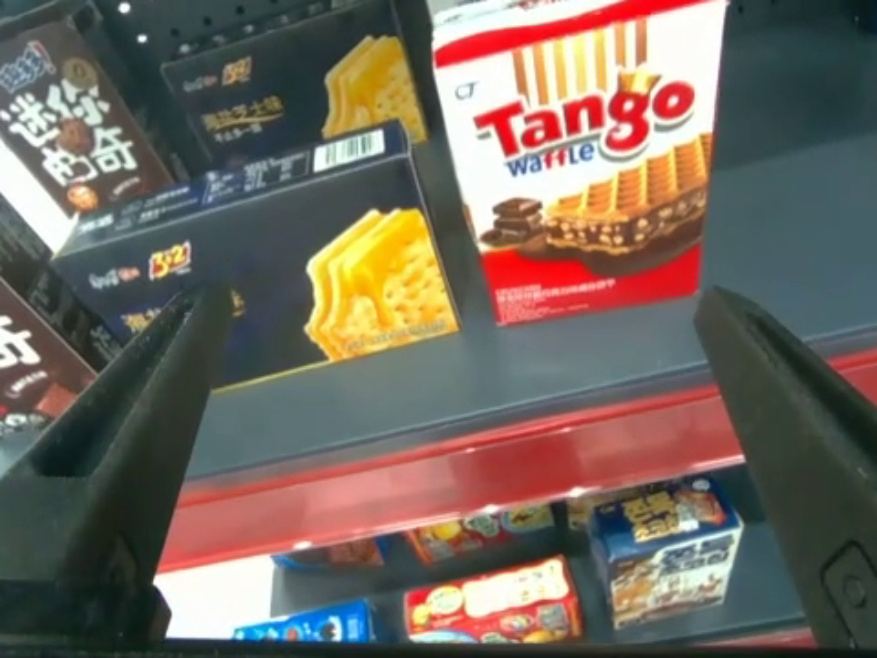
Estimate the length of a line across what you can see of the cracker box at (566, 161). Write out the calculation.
Real span ≈ 10.1 cm
Edges: (454, 161), (709, 161)
Apparent span = 709 - 454 = 255 px
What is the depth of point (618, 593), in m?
0.516
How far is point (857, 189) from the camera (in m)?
0.315
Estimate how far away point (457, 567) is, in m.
0.642
